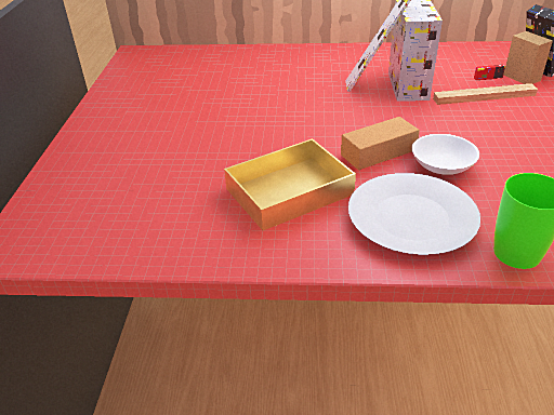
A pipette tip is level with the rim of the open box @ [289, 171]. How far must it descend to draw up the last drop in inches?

1.3 in

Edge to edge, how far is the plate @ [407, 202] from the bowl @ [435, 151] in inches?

0.5 in

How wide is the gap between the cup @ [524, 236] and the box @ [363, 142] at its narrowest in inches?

8.2 in

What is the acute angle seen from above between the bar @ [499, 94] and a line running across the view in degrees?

7 deg

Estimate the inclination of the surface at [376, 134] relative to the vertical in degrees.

90 deg

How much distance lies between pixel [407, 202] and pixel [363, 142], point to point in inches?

4.7 in

